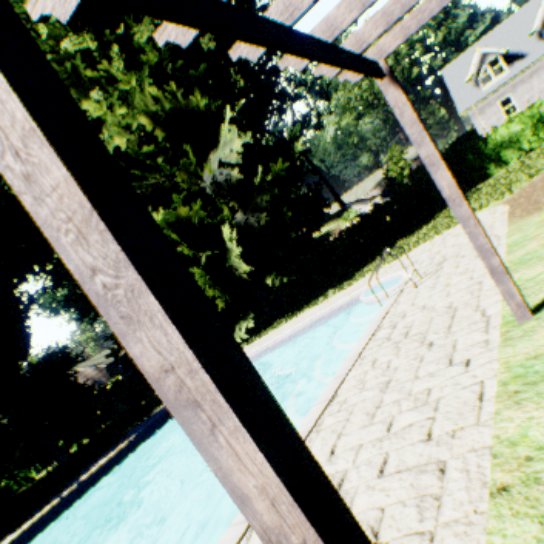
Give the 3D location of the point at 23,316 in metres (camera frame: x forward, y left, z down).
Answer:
(23.03, 11.71, 2.25)

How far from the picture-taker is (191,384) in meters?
1.06

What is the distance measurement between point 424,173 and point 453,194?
65.1 metres

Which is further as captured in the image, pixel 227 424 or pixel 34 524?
pixel 34 524

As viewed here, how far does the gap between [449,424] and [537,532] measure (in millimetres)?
1651

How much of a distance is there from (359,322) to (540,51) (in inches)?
1437

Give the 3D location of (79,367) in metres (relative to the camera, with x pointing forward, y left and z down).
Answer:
(66.15, 26.54, 13.48)

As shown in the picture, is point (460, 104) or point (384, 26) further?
point (460, 104)

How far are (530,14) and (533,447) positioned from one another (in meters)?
49.4

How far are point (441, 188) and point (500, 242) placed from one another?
524 cm

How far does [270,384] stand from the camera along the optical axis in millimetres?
17964

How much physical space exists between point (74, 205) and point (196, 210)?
20.8 metres

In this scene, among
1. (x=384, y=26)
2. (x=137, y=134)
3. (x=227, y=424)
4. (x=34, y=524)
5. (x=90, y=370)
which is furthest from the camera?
(x=90, y=370)

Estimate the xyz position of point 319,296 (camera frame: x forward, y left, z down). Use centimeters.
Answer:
(2183, -209, 125)

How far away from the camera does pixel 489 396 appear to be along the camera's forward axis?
4109 mm

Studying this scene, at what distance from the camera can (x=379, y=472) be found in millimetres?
3943

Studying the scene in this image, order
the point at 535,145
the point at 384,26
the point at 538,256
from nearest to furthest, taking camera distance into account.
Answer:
the point at 384,26 → the point at 538,256 → the point at 535,145

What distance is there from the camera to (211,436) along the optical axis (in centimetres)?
108

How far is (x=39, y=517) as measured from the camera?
12061mm

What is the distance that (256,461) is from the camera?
1.05m

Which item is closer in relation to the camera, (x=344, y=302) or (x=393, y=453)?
(x=393, y=453)

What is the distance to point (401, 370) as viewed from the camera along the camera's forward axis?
610 cm

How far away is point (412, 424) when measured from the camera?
4456 millimetres
